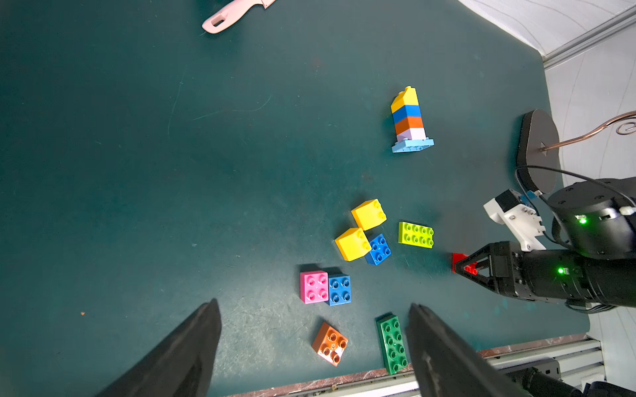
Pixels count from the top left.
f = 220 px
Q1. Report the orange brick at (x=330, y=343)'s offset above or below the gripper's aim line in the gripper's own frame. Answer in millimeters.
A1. Down by 186 mm.

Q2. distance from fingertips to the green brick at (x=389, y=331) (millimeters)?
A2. 269 mm.

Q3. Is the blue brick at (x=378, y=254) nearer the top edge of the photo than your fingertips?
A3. Yes.

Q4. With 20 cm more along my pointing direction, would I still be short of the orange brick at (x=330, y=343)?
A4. No.

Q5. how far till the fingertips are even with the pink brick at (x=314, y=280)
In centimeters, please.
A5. 13.5 cm.

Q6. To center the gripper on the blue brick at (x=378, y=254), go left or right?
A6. Right.

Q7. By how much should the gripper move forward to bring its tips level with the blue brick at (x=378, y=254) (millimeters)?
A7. 179 mm.

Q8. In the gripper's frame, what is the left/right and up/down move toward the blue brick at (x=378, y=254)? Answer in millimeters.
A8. Right by 90 mm; down by 123 mm.

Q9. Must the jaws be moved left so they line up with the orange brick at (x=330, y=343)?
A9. No.

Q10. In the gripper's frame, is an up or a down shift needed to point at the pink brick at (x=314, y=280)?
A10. Down.

